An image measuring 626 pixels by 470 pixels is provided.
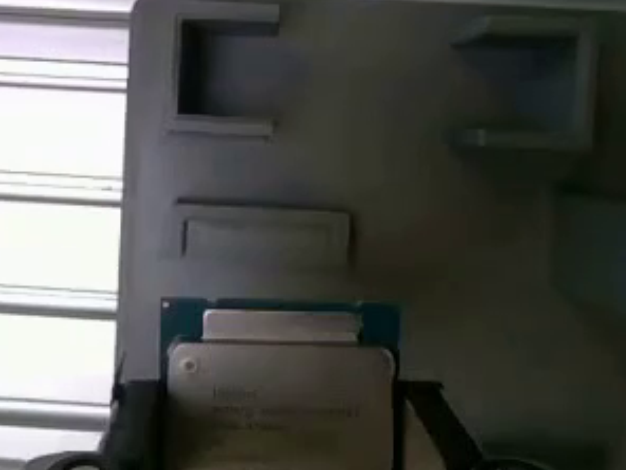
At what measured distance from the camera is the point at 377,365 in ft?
0.533

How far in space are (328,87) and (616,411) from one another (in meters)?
0.148

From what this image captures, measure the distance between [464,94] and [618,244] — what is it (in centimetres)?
7.3

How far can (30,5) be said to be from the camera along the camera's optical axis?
272 mm

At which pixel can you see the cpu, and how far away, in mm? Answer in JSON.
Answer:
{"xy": [280, 428], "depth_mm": 161}

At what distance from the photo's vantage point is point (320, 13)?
0.276m

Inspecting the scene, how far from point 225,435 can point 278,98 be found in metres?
0.144

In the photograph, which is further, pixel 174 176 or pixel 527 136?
pixel 174 176

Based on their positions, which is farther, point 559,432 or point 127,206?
point 559,432

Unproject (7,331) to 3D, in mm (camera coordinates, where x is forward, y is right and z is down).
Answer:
(286, -107, 34)

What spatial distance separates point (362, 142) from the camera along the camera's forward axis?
0.283m

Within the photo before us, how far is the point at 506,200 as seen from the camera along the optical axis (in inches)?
11.43

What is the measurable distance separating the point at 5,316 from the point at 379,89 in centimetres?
15.1

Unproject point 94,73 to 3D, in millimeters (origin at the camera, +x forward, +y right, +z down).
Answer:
(278, -75, -55)

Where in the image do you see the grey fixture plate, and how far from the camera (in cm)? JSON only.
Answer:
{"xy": [466, 233], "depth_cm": 29.0}

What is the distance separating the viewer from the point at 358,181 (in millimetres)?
284

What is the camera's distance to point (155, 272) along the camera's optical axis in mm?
280

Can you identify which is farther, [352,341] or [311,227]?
[311,227]

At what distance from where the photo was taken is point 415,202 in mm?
287
